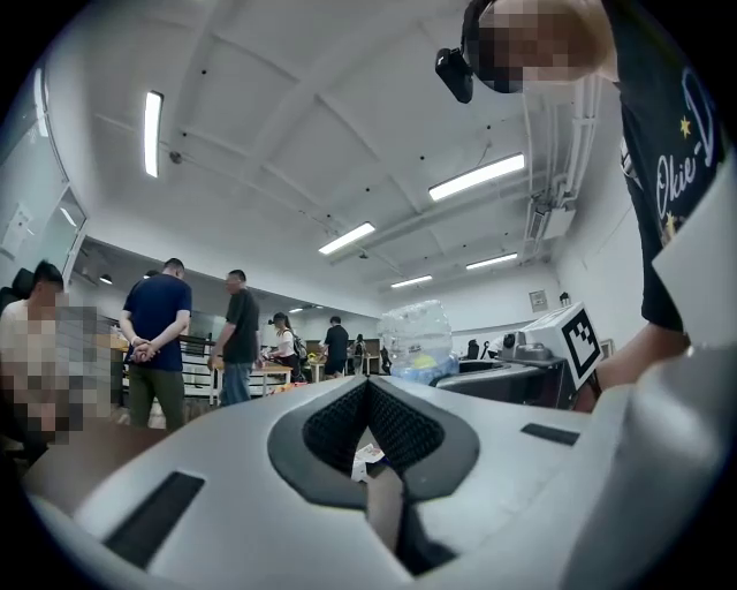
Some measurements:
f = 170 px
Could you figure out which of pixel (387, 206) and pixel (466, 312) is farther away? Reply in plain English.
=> Farther: pixel (466, 312)
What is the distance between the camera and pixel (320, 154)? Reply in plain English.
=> Close to 2.15 meters.
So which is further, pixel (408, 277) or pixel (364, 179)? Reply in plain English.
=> Pixel (408, 277), it's more distant.
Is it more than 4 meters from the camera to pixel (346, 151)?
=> no
